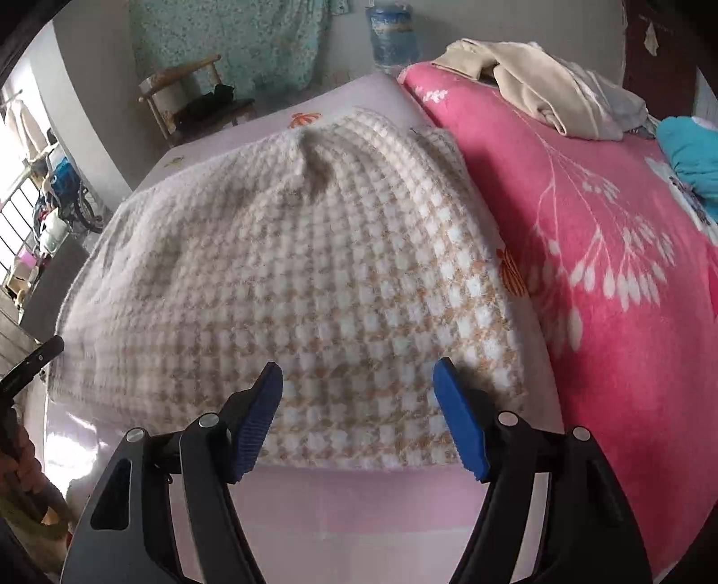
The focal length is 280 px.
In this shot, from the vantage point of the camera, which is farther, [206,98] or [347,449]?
[206,98]

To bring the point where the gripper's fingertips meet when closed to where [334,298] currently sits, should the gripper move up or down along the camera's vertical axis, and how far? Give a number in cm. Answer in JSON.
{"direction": "up", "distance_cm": 3.5}

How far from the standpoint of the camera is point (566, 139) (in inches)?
8.34

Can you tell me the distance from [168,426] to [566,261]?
0.875 feet

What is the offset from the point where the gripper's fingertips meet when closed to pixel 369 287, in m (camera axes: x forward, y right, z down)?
(0.007, 0.005, -0.041)

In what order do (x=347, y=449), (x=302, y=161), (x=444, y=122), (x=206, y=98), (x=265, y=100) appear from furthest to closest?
1. (x=265, y=100)
2. (x=206, y=98)
3. (x=444, y=122)
4. (x=302, y=161)
5. (x=347, y=449)

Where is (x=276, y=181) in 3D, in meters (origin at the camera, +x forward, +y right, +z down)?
(0.200, -0.063, -0.091)

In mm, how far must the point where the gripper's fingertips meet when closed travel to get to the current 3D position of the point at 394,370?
18

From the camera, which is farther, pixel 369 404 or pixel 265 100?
pixel 265 100

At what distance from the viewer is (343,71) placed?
1249 mm

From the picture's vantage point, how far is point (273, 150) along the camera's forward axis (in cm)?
21.4

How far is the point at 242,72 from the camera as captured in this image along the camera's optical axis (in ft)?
3.695

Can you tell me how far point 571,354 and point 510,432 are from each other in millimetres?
104

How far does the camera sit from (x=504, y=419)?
0.230 feet

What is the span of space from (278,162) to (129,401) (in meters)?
0.215

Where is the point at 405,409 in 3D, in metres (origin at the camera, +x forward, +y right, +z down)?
(0.113, 0.022, 0.049)

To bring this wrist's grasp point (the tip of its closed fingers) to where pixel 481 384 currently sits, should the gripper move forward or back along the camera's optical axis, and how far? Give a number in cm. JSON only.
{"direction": "back", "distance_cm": 2.9}

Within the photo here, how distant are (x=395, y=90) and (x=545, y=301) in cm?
40.0

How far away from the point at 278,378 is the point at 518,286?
150 millimetres

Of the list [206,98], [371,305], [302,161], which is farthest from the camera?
[206,98]

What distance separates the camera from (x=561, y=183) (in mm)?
169

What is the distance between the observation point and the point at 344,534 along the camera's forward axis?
0.107 metres

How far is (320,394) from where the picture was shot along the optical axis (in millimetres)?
122

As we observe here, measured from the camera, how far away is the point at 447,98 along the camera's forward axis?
0.961 ft

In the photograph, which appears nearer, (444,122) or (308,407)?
(308,407)

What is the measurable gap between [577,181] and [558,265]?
0.098m

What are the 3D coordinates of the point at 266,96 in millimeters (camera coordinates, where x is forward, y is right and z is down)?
(1255, -527, -1182)
